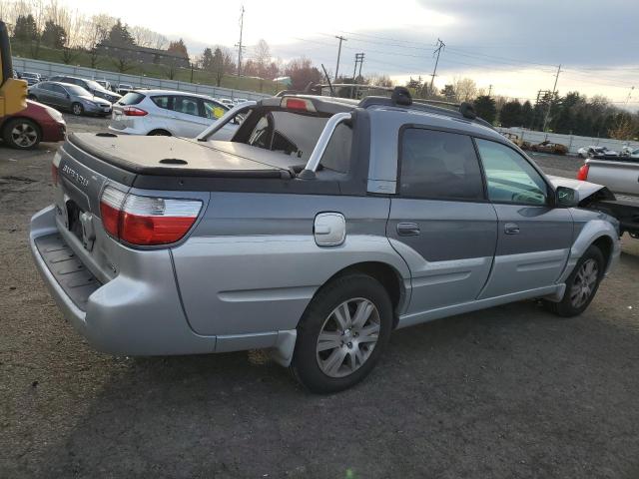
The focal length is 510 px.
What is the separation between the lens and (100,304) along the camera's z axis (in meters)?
2.41

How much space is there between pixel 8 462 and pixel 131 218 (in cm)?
123

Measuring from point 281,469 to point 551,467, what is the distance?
1.47 m

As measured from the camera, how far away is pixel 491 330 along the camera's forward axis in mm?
4559

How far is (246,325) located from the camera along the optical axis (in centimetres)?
268

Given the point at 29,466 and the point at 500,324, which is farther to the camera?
the point at 500,324

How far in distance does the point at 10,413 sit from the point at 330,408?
1.71 metres

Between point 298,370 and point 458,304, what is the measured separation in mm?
1452

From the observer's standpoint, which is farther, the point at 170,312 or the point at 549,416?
the point at 549,416

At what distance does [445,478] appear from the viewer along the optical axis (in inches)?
101

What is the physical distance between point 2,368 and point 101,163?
1.40m

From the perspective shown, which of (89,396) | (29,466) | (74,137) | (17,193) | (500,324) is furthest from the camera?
(17,193)

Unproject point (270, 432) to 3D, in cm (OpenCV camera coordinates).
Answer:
(-27, 104, 274)

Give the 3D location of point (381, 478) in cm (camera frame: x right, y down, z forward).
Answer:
(31, 117, 249)

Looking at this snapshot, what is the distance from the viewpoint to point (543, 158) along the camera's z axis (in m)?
41.2

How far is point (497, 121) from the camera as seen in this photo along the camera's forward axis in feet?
244

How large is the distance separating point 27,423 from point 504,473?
96.7 inches

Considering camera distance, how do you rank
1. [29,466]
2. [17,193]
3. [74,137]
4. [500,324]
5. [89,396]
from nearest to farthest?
1. [29,466]
2. [89,396]
3. [74,137]
4. [500,324]
5. [17,193]

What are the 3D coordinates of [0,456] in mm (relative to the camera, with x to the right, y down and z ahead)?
(-1462, 996, 2338)

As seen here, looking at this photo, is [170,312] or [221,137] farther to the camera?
[221,137]

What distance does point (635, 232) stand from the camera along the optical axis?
753 centimetres

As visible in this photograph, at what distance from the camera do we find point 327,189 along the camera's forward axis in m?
2.83

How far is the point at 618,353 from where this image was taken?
438cm
